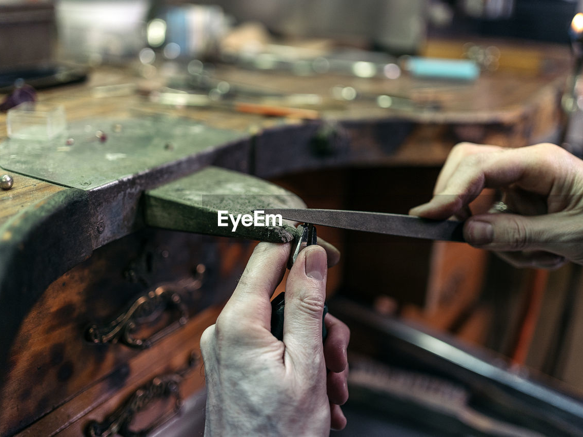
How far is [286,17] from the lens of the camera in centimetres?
203

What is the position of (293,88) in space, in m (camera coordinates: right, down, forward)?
(0.00, -0.33, 1.24)

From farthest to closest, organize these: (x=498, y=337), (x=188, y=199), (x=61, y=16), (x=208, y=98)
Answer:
1. (x=498, y=337)
2. (x=61, y=16)
3. (x=208, y=98)
4. (x=188, y=199)

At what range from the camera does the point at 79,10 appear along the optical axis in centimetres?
154

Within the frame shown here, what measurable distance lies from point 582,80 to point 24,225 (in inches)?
49.7

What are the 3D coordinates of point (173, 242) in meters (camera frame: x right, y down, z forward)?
(-0.17, 0.03, 0.70)

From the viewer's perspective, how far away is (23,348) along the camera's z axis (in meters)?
0.53

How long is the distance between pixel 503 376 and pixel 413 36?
115 cm

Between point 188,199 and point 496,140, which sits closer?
point 188,199

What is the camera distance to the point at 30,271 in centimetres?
43

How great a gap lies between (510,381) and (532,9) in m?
1.65

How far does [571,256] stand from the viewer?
66 cm

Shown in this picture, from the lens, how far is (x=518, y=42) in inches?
83.3

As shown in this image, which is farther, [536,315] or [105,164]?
[536,315]

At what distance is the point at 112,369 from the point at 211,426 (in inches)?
9.9

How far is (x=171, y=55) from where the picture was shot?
1.54 metres

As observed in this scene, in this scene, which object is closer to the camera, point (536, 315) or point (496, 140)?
point (496, 140)

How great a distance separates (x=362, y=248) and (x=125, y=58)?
95 centimetres

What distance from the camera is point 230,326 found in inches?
17.7

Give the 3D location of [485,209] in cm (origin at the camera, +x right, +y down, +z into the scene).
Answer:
(29, -1, 72)

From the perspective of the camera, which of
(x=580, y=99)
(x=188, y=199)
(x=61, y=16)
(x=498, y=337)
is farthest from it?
(x=498, y=337)

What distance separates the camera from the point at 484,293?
190 centimetres

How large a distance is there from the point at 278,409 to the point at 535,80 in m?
1.46
